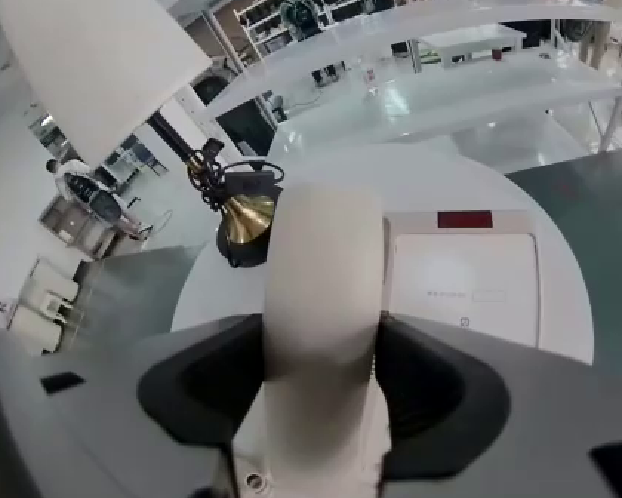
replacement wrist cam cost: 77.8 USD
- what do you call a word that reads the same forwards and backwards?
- It's called a palindrome.
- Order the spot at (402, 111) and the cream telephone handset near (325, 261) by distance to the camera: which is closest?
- Closer: the cream telephone handset near (325, 261)
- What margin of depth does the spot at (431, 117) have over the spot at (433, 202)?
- That's about 50.2 centimeters.
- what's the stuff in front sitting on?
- a round white tabletop
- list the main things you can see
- phone handset, phone base, lamp, gripper fingers, tables, people
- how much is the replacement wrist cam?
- The replacement wrist cam costs 77.8 USD.
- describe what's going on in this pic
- A gripper with black fingers is holding a cream phone handset over a round white table with a lamp on it, in a big workspace with people in the background.
